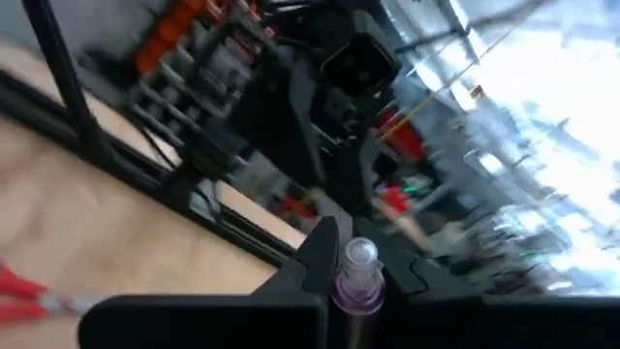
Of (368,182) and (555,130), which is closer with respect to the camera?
(368,182)

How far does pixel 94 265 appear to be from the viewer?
36.1cm

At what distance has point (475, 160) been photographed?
4743mm

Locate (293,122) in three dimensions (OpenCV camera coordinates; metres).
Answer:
(-0.011, -0.032, 0.191)

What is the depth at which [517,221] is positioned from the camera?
4514 mm

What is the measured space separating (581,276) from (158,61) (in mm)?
5550

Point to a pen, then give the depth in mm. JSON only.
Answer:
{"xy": [356, 282], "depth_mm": 68}

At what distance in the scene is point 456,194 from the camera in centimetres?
482.7

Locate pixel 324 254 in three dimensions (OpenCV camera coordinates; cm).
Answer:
(0.3, 1.9, 7.5)

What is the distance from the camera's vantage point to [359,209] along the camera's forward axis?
20.2 centimetres

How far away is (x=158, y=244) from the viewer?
45.4 centimetres

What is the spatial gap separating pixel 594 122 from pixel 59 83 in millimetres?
4754

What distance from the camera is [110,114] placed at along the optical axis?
22.80 inches

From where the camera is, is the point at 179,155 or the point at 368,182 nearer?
the point at 368,182

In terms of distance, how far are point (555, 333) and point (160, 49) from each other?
8.155 feet

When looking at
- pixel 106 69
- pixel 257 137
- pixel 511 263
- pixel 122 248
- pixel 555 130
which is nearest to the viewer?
pixel 257 137

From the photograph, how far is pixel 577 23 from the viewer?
9.976 feet

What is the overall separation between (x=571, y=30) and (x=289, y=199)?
3.29 meters
